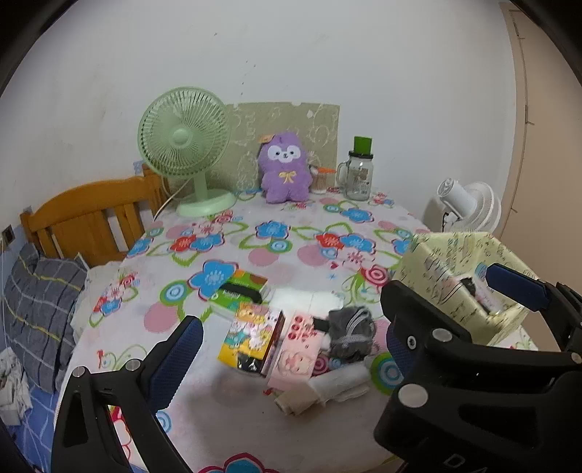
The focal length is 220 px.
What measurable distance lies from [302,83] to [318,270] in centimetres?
56.7

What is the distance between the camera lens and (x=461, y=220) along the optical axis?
0.683m

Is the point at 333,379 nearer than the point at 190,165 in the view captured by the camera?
Yes

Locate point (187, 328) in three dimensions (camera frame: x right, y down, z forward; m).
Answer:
(-0.051, 0.036, 0.095)

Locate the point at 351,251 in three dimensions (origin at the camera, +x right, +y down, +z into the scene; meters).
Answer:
(0.107, -0.006, 0.403)

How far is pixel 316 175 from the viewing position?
62.3 centimetres

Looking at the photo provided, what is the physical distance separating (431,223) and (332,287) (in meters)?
0.835

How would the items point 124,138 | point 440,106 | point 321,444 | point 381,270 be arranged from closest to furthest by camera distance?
point 321,444
point 381,270
point 124,138
point 440,106

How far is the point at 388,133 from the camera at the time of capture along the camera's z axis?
2.134 feet

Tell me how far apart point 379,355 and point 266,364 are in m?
0.128

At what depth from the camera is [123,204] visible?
0.595 m

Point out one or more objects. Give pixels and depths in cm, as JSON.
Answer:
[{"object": "green fan", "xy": [183, 146], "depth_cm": 38.9}, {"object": "pink packet", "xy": [298, 345], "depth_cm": 22.0}, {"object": "colourful box", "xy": [250, 334], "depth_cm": 21.4}]

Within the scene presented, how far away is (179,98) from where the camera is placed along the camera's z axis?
1.100 ft

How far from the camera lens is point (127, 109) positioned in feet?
1.485

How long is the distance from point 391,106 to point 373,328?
2.426ft

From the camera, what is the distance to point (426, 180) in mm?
766

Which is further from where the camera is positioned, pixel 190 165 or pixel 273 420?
pixel 190 165

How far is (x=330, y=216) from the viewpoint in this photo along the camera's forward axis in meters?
0.528
